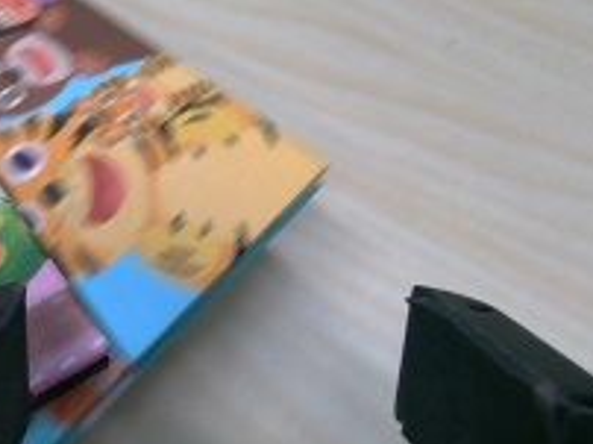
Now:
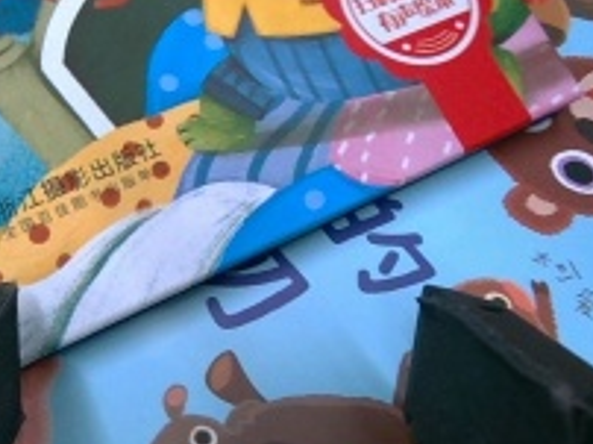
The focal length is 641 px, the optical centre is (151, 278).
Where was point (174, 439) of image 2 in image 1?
out of view
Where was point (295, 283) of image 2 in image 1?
out of view
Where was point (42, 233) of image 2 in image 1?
out of view
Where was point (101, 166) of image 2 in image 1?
out of view
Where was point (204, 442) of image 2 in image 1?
out of view
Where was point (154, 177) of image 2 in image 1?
out of view
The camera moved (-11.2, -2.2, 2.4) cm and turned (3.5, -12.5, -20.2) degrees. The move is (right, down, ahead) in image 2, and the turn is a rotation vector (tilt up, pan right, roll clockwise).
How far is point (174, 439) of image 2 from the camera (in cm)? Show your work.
In image 1: out of view, so can't triangulate
Estimated depth ≈ 10.3 cm
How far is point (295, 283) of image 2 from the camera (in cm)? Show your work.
In image 1: out of view, so can't triangulate
Estimated depth ≈ 11.7 cm
